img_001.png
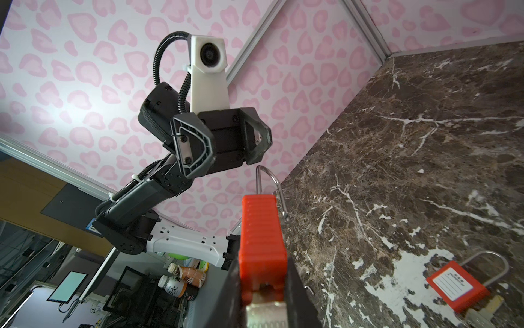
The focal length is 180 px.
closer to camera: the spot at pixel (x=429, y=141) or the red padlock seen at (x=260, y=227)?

the red padlock seen at (x=260, y=227)

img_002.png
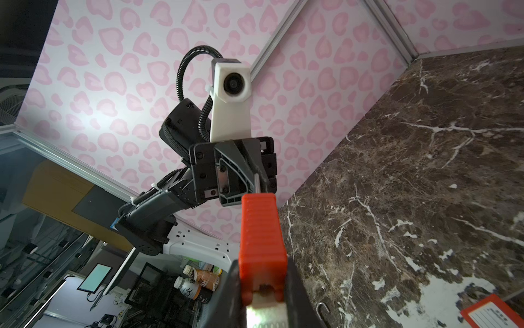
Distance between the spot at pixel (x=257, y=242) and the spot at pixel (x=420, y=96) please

~0.635 m

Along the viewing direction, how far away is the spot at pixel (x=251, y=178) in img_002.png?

~0.151 m

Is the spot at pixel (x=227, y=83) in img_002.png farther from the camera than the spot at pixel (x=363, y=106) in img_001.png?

no

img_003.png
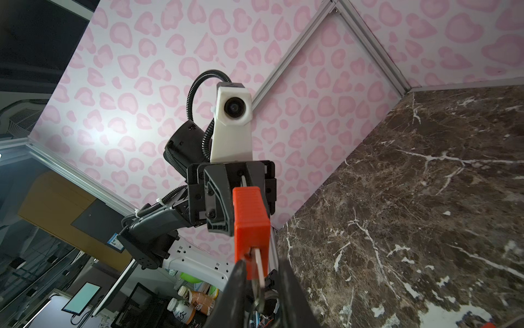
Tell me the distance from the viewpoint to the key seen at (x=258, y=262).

~0.087 m

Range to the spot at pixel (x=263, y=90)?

~0.645 m

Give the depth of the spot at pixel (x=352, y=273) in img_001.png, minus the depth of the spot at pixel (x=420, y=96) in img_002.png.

-0.131 m

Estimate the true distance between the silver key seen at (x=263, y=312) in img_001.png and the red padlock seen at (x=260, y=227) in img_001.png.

~0.031 m

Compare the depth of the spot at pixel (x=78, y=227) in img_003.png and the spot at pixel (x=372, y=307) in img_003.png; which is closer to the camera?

the spot at pixel (x=372, y=307) in img_003.png

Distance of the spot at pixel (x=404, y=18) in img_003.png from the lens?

~0.497 m

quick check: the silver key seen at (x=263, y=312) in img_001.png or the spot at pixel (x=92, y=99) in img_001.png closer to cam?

the silver key seen at (x=263, y=312) in img_001.png

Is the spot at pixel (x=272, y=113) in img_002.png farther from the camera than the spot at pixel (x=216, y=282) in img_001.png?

yes

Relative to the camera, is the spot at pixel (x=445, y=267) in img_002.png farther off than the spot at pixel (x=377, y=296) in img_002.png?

no

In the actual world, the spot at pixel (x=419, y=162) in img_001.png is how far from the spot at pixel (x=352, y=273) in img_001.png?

~0.255 m

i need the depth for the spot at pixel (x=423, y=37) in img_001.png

~0.530 m

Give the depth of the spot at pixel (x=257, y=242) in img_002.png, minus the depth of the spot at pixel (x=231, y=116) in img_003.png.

-0.108 m

